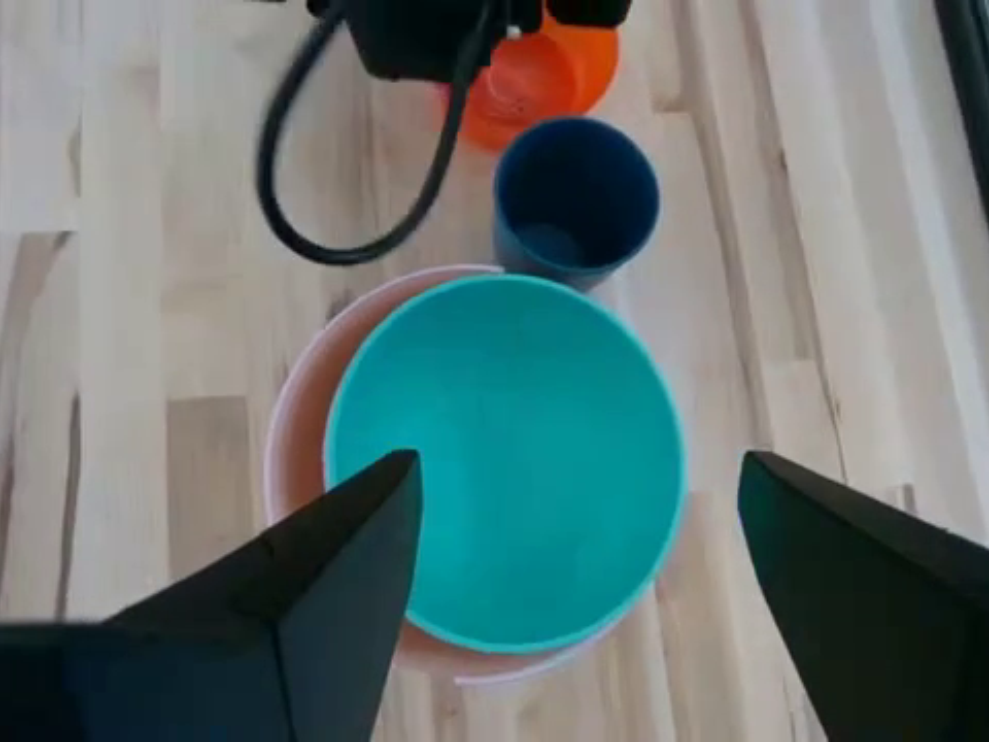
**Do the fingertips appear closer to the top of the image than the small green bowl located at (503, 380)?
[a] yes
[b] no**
b

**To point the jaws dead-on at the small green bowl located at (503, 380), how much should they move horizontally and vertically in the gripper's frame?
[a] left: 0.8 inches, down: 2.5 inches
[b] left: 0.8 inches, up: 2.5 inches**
a

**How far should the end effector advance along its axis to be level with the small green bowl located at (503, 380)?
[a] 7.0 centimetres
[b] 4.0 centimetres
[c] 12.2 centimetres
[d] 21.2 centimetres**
d

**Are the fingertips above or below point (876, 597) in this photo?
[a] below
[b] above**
b

